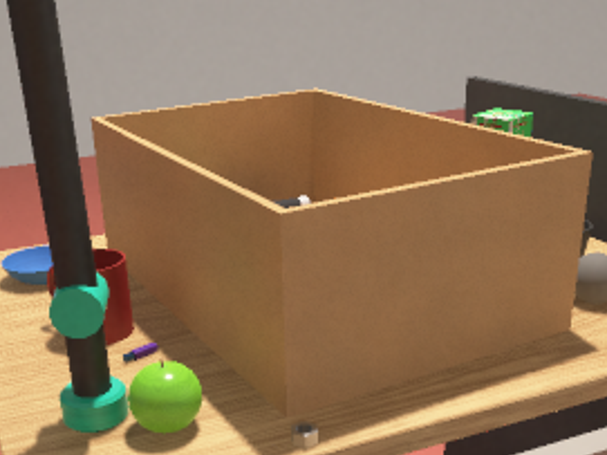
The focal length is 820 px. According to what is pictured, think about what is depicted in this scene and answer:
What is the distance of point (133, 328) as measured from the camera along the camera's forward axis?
3.408 feet

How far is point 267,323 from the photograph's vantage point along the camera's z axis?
32.68 inches

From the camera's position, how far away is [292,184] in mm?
1458

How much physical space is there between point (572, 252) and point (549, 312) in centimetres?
7.6

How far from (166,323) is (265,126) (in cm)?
46.6

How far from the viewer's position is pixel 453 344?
0.92 metres

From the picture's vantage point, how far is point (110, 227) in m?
1.28

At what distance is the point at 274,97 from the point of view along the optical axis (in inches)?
54.98

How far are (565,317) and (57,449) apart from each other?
61.7 cm

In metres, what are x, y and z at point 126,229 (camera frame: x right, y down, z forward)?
(-0.262, 0.004, 1.205)

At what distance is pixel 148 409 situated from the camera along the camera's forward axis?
772 millimetres

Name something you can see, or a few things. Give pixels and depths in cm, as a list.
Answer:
- ball (599, 279): 105.7 cm

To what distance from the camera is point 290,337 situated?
0.81 m

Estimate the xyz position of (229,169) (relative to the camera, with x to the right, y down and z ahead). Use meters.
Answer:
(-0.125, -0.096, 1.387)
